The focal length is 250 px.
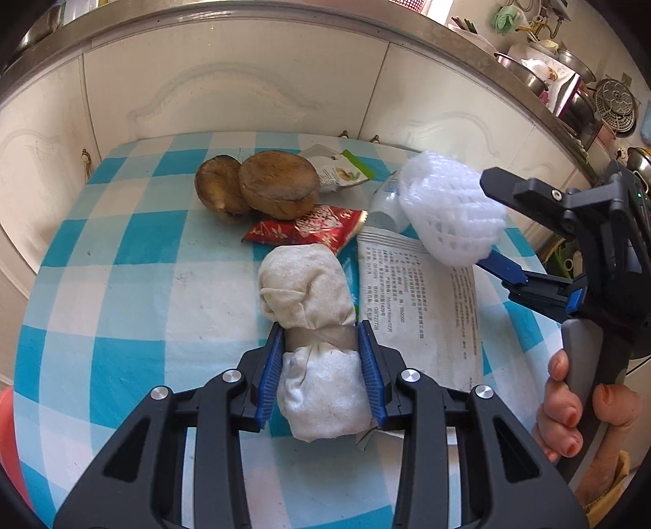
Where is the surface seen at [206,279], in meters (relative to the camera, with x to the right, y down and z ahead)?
(-0.075, 0.009, 0.151)

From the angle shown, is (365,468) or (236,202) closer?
(365,468)

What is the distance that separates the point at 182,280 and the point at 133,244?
0.199 ft

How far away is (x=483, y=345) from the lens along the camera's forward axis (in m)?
0.163

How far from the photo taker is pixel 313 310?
111 millimetres

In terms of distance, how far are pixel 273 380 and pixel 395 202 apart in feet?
0.506

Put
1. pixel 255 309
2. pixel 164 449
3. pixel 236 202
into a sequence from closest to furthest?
pixel 164 449 → pixel 255 309 → pixel 236 202

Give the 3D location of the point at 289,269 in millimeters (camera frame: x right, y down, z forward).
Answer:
(-15, 1, 118)

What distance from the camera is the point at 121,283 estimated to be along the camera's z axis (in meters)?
0.132

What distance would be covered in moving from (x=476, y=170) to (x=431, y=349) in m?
0.479

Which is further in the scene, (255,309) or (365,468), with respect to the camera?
(255,309)

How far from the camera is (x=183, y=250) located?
0.527ft

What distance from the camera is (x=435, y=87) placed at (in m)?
0.276

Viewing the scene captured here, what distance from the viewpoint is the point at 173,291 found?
14.0 centimetres

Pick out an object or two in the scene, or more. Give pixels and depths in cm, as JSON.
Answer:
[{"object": "red wrapper", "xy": [309, 229], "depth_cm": 16.0}, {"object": "green-and-white snack bag", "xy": [341, 169], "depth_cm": 21.9}, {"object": "checked table", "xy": [121, 252], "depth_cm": 14.6}, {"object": "white printed bag", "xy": [419, 309], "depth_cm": 14.2}]

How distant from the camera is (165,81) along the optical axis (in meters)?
0.196

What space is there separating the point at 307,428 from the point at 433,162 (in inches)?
6.25

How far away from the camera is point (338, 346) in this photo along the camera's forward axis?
0.354ft
